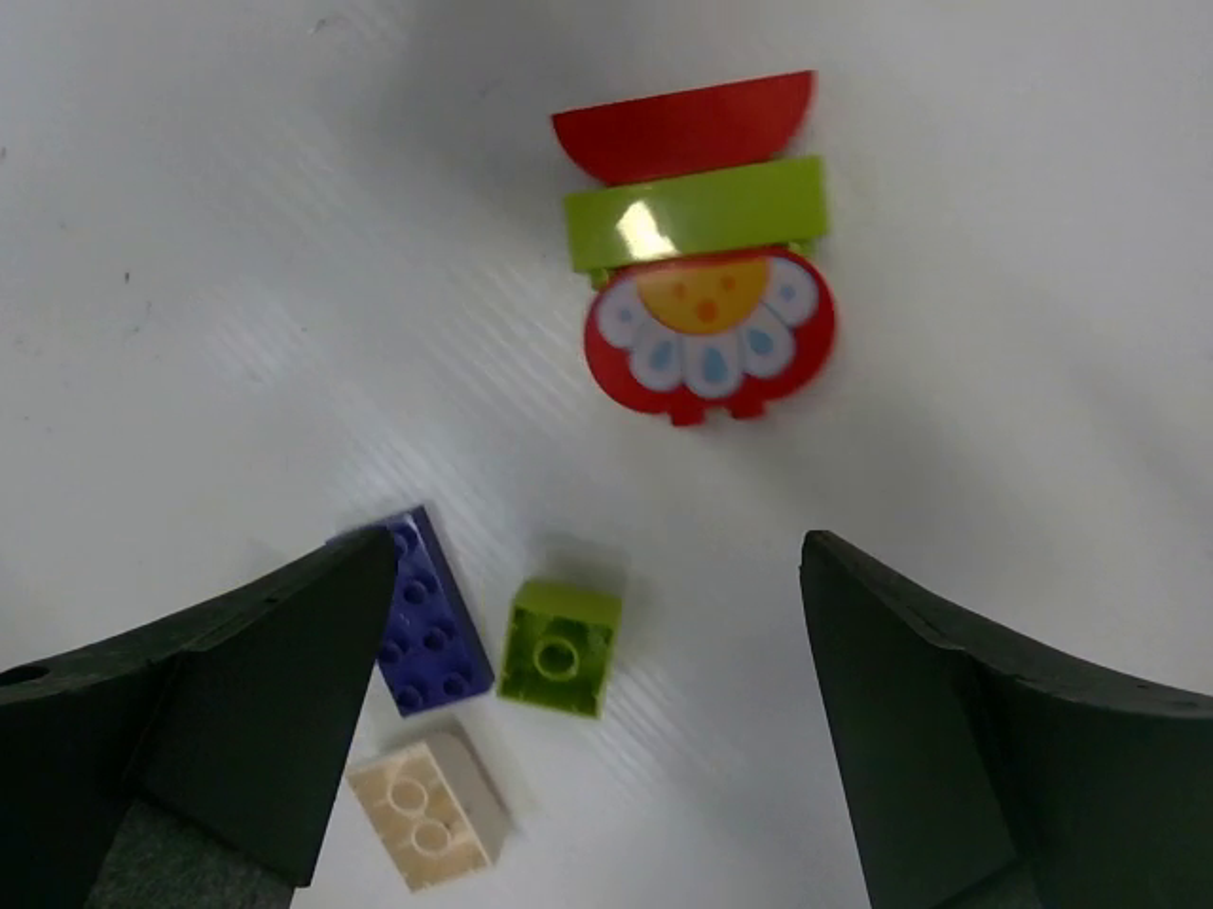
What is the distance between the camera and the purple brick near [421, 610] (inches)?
Around 9.1 inches.
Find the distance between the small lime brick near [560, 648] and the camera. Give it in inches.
Estimated at 8.8 inches.
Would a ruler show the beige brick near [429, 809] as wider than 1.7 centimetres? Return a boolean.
true
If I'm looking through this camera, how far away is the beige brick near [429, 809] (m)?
The beige brick near [429, 809] sits about 0.232 metres away.
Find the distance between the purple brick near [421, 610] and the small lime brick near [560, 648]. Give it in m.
Approximately 0.045 metres.
